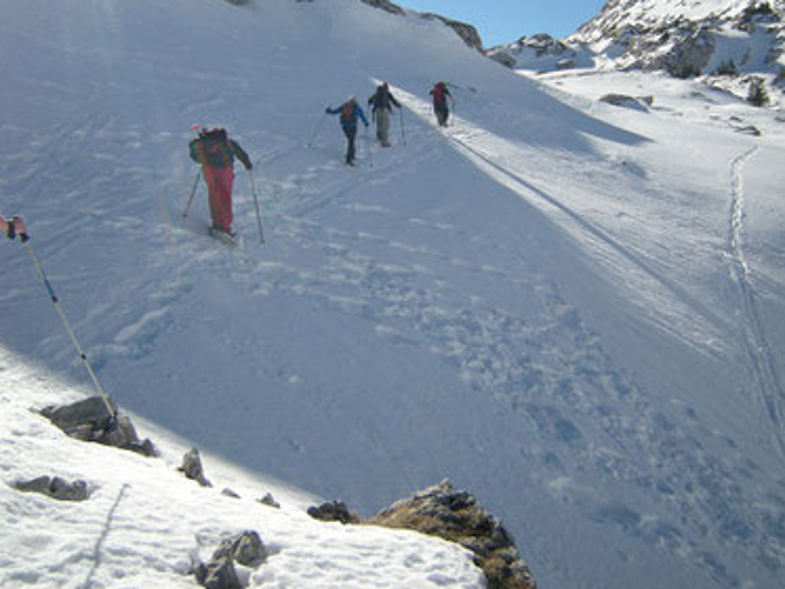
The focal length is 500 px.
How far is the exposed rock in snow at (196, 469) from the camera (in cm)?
377.1
